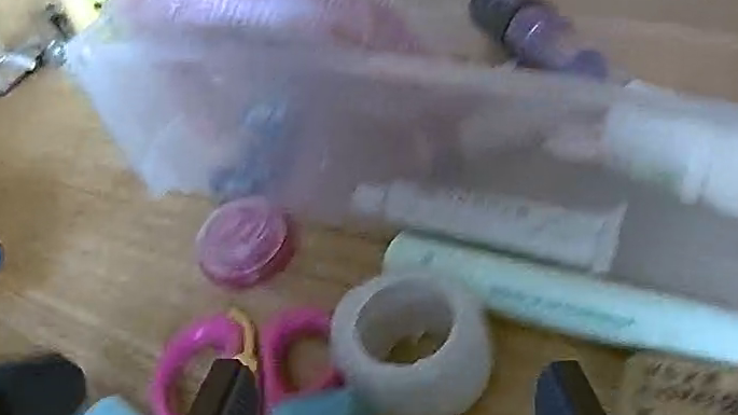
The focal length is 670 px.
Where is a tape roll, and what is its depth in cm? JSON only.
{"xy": [394, 308], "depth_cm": 17.6}
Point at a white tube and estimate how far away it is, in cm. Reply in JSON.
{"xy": [497, 221], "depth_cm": 18.3}
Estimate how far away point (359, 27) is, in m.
0.166
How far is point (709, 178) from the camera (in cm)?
13.2
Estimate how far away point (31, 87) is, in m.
0.402
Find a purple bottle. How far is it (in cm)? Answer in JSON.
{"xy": [520, 22], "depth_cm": 23.6}
